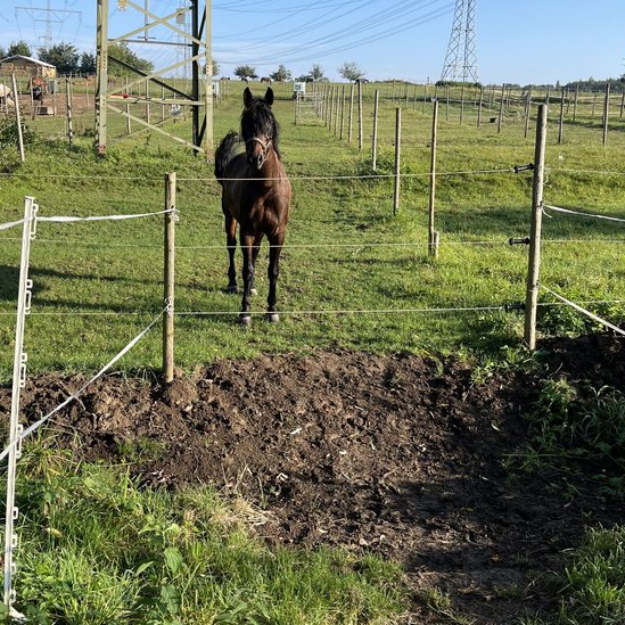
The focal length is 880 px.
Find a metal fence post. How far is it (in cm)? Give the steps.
Pixel: (15, 395)
Edges: (6, 609), (26, 195)
Size in the image = √((26 - 6)² + (609 - 195)²) = 414 px
Actual size ≈ 142.2 cm
Distance = focal length × actual size / size in the image = 880 × 142.2 / 414 = 302.3 cm
